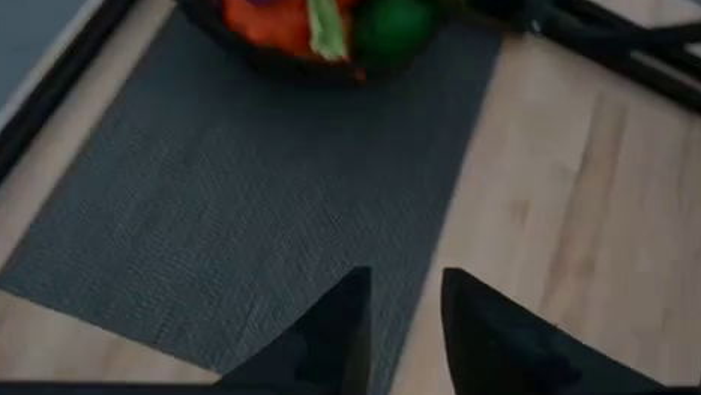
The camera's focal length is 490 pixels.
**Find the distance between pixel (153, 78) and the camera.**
50.2 centimeters

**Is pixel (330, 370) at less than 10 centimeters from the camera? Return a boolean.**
True

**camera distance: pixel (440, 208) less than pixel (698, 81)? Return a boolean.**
True

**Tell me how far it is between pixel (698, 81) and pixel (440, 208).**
42.0 centimeters

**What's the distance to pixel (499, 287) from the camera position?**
49.7 centimeters

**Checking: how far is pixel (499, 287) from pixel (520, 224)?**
7.6 centimeters

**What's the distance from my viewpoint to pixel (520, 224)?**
52.4 centimeters

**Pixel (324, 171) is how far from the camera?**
50.3 centimeters

